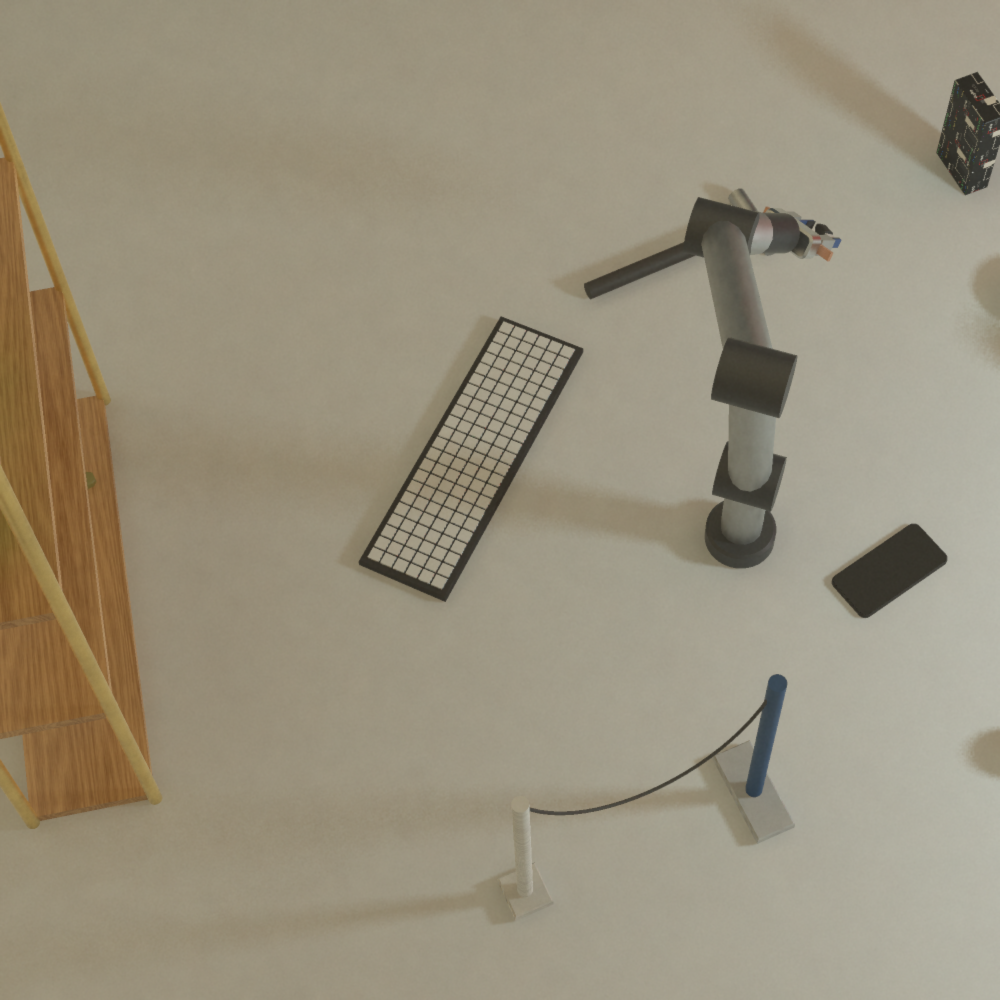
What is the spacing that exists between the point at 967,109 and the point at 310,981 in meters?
1.51

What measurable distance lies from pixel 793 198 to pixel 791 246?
1.389ft

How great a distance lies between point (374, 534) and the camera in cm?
275.8

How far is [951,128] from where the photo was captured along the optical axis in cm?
297.5

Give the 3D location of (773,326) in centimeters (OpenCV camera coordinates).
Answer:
(38.9, -24.7, 291.5)

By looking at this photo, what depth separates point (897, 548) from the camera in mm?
2730

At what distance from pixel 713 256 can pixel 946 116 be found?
706 millimetres

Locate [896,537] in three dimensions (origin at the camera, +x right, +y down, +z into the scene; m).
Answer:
(0.530, 0.050, 2.738)

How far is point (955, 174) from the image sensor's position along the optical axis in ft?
9.90

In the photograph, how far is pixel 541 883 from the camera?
2.52m

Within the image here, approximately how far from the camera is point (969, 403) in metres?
2.85

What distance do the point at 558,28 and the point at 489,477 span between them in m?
0.81

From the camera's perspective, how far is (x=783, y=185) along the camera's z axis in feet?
9.95

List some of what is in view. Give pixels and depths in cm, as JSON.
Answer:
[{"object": "box", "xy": [970, 133], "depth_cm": 292.4}, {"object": "keyboard", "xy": [471, 459], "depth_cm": 280.5}]

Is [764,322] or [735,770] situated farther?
[735,770]

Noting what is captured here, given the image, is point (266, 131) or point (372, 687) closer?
point (372, 687)

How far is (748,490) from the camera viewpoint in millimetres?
2570

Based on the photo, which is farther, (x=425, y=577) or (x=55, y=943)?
(x=425, y=577)
